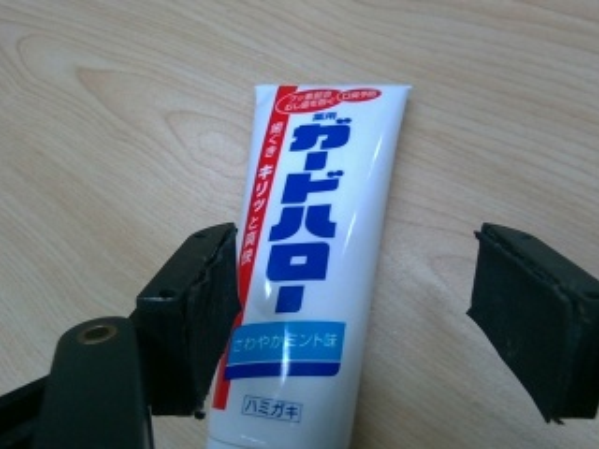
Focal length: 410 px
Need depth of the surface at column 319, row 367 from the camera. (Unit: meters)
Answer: approximately 0.112 m
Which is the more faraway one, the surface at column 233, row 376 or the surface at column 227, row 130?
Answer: the surface at column 227, row 130
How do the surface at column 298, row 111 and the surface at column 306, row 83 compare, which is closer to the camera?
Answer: the surface at column 298, row 111
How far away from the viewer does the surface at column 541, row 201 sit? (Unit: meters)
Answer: approximately 0.140 m
